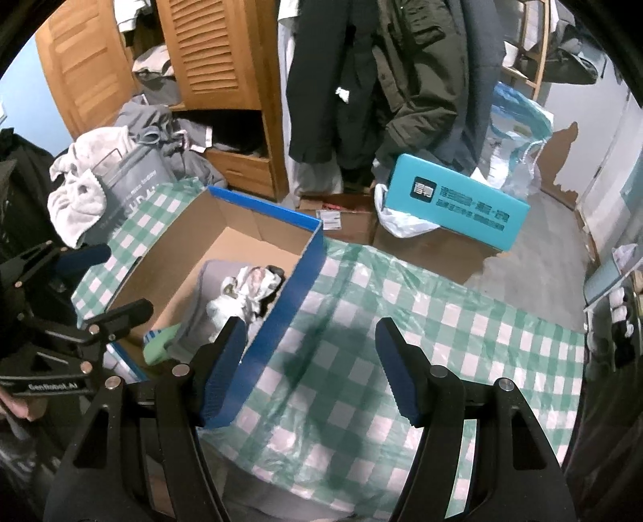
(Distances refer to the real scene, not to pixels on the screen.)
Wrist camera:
What is the distance between the point at (203, 114) and the point at (371, 73), measured point to point? 32.0 inches.
From the camera, how far is the point at (371, 73)? 16.6 inches.
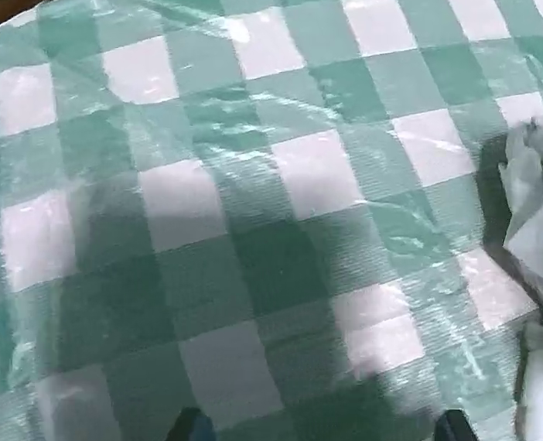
What is the distance between the point at (331, 335) and the point at (419, 396), measured point to point? 1.7 inches.
From the camera, how far is the point at (217, 227)? 7.2 inches.
